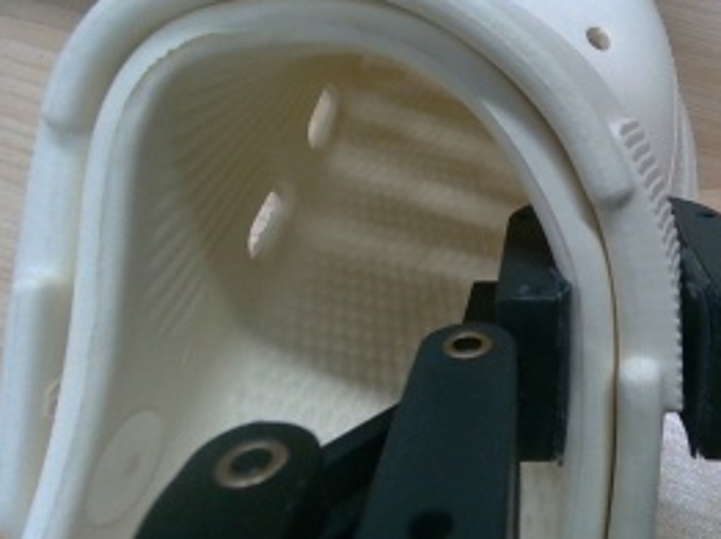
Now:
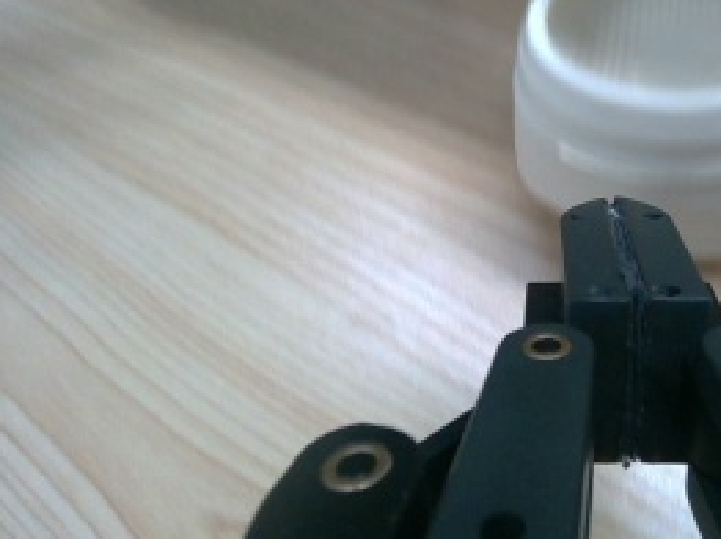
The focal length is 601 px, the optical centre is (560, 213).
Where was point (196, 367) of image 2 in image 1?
out of view
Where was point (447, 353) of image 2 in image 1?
hidden
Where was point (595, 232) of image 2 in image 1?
on the gripper
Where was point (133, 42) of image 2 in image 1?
out of view
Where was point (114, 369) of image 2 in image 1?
out of view
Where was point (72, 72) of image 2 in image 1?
out of view
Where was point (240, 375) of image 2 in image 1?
out of view
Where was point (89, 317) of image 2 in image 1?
out of view
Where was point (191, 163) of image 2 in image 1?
out of view
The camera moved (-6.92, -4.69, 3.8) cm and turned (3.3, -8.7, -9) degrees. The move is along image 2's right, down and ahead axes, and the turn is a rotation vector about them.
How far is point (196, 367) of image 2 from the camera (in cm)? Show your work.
In image 1: out of view, so can't triangulate
Estimated depth ~ 16.5 cm
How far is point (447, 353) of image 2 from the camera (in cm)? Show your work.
In image 1: hidden, so can't triangulate
Estimated depth ~ 16.3 cm
